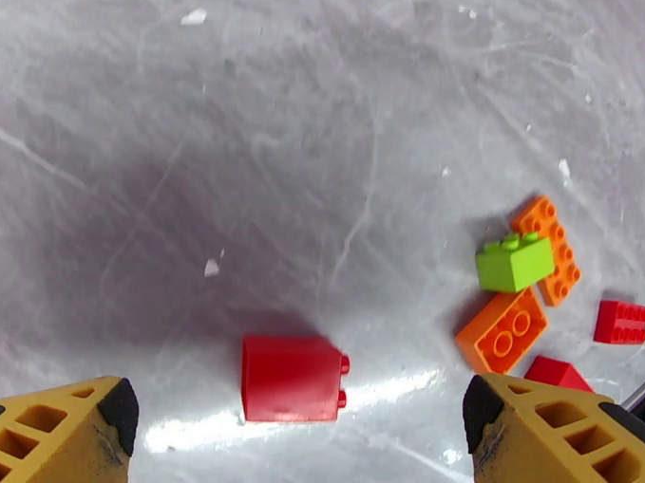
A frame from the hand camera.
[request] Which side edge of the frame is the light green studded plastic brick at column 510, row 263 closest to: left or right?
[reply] right
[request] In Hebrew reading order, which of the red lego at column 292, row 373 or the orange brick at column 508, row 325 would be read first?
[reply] the orange brick
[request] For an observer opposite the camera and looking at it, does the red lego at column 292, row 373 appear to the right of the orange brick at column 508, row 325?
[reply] yes
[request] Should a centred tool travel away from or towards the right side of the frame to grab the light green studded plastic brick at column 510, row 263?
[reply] towards
